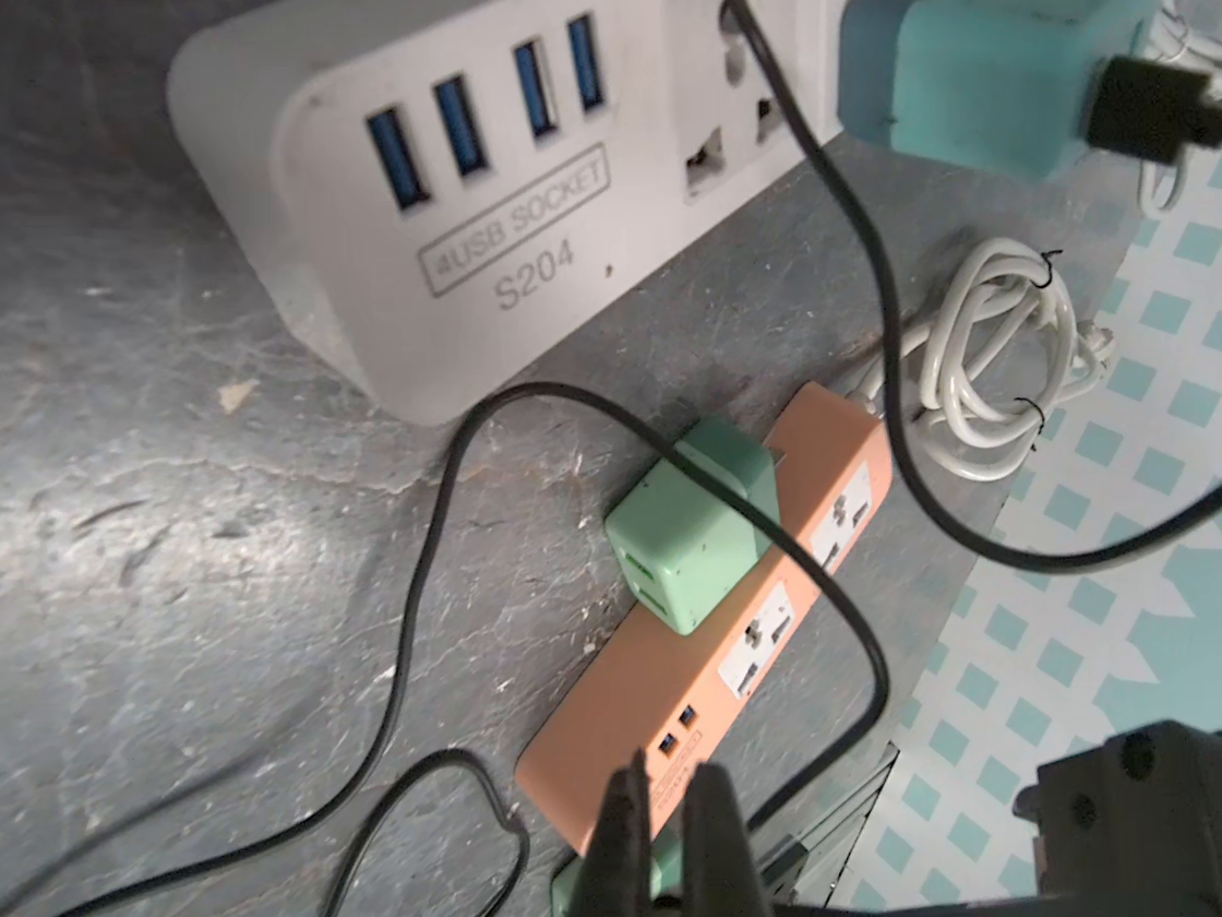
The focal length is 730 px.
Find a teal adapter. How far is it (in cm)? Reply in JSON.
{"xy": [979, 38], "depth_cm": 12.7}
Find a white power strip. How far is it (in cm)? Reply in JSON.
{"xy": [484, 124], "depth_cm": 9.5}
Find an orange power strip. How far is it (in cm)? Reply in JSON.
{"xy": [659, 693], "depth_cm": 21.7}
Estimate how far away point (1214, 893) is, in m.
0.119
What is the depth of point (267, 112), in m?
0.079
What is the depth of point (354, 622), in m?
0.151
